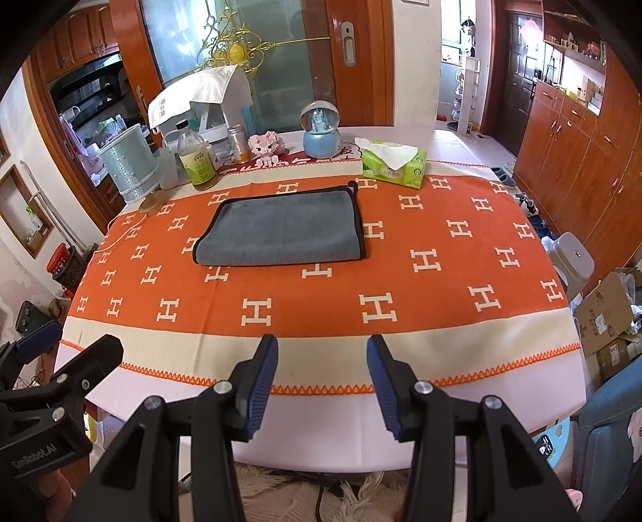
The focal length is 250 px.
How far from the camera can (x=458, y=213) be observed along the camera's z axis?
0.428 m

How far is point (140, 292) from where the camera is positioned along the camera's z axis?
398mm

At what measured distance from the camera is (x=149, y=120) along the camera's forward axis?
505 millimetres

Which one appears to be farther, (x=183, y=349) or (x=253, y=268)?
(x=253, y=268)

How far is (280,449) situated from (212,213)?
0.485 meters

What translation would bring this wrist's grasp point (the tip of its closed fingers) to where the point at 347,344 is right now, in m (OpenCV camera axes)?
(0.032, 0.052, 0.180)

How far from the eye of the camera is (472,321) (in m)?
0.301

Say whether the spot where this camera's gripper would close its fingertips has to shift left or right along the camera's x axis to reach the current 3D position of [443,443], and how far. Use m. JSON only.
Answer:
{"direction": "right", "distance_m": 0.033}

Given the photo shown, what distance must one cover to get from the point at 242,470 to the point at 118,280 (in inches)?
18.92

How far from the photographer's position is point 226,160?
0.663m

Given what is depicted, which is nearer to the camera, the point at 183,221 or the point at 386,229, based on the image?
the point at 386,229

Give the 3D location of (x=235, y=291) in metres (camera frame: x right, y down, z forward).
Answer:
(-0.137, 0.024, 0.375)

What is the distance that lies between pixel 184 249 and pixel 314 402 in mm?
387

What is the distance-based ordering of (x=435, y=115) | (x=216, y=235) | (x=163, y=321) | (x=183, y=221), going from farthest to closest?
(x=435, y=115) > (x=183, y=221) > (x=216, y=235) > (x=163, y=321)

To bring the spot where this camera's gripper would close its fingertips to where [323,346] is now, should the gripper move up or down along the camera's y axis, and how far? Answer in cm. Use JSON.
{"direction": "down", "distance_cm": 5.5}

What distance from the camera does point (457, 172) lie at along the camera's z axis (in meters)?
0.514

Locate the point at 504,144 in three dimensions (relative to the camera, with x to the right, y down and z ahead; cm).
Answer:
(226.6, -162.8, 208.4)

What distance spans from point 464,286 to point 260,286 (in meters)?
0.319

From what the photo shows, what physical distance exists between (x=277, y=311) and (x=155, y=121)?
2.332 ft

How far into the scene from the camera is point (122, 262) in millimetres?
459

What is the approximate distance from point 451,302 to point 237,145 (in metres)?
0.644

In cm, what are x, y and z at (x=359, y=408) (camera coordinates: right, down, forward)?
(4.5, 15.7, 26.1)

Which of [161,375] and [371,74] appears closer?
[161,375]

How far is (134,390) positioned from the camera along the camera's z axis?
282mm

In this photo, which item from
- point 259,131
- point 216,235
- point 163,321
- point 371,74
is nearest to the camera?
point 163,321

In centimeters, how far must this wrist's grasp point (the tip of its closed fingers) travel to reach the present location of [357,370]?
18.3

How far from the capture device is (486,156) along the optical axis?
6.360 ft
